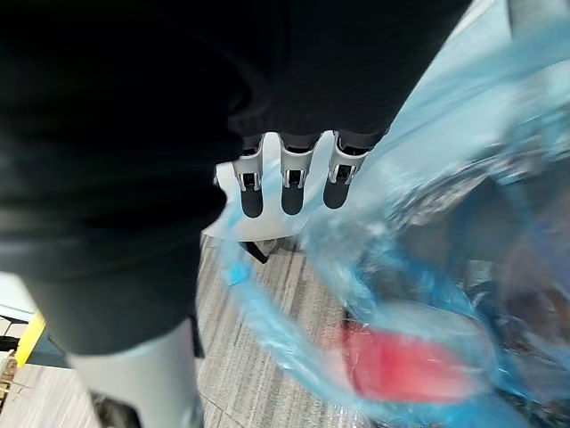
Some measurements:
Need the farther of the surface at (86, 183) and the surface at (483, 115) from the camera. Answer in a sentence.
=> From the camera's viewpoint, the farther of the surface at (86, 183) and the surface at (483, 115) is the surface at (483, 115).
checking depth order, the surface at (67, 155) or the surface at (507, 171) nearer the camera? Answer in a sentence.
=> In the depth comparison of the surface at (67, 155) and the surface at (507, 171), the closer one is the surface at (67, 155).
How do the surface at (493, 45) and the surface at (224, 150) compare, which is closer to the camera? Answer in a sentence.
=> When the surface at (493, 45) and the surface at (224, 150) are compared by distance to the camera, the closer is the surface at (224, 150).
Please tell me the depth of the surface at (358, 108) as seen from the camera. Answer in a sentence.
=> Looking through the camera, the surface at (358, 108) is about 7.3cm away.
